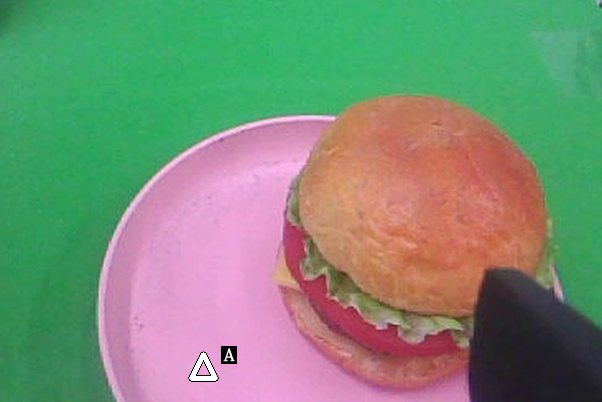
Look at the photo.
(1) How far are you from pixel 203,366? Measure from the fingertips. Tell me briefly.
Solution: I'd put it at 10.0 inches.
